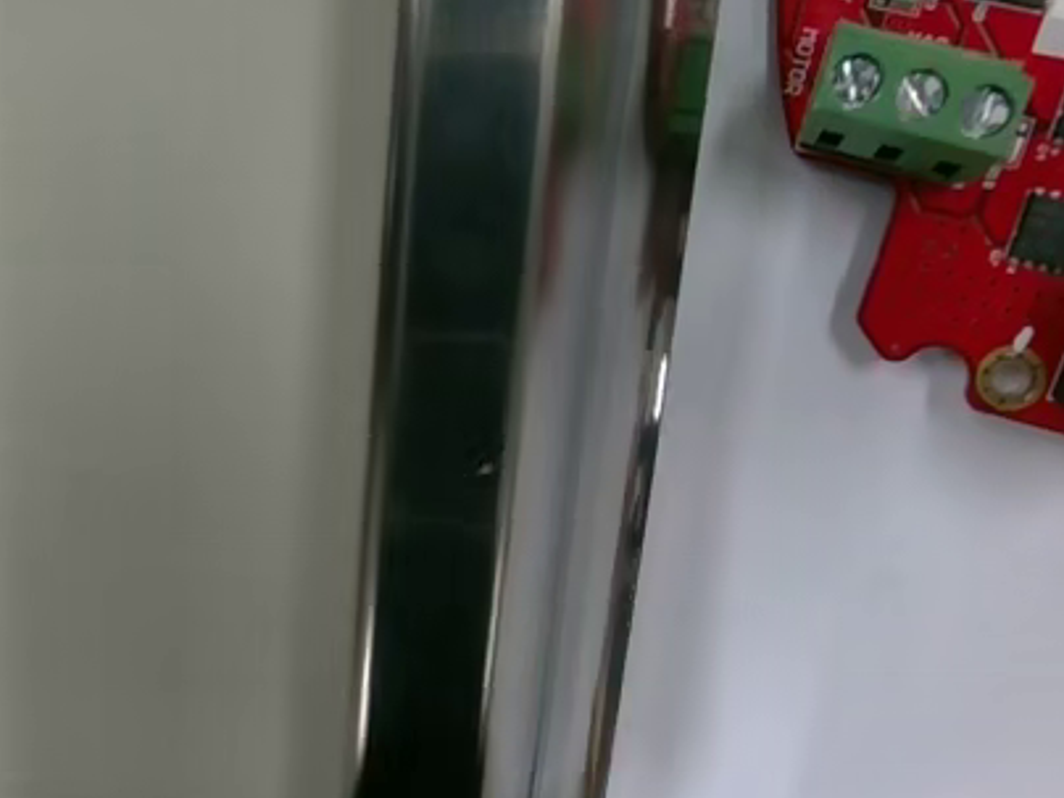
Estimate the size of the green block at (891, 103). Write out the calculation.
Actual span ≈ 1.7 cm
Opposite edges: (818, 87), (1018, 132)
Span in the image = sqrt((1018 - 818)^2 + (132 - 87)^2) = 205 px
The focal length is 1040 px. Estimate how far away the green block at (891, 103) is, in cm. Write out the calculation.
Depth = focal length * actual span / span in the image = 1040 * 1.7 / 205 = 8.6 cm
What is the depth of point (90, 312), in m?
0.111
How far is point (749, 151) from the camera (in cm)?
9.9
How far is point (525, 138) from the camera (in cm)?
6.8
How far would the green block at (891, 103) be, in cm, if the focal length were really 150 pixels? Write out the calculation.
Depth = focal length * actual span / span in the image = 150 * 1.7 / 205 = 1.2 cm
